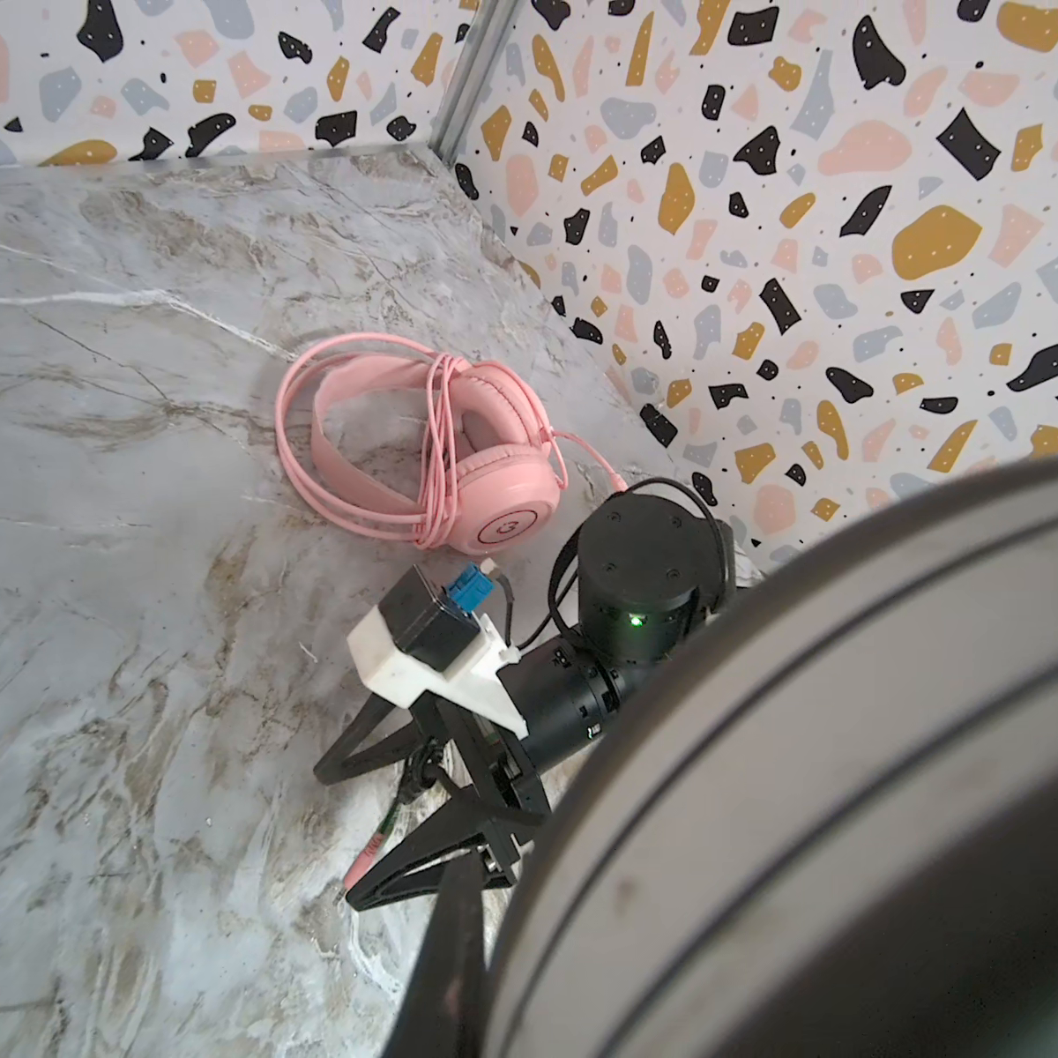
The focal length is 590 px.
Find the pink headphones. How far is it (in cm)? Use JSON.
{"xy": [495, 472], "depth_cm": 43.3}
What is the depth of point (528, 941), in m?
0.062
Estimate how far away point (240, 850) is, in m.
0.344
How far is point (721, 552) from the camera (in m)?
0.261
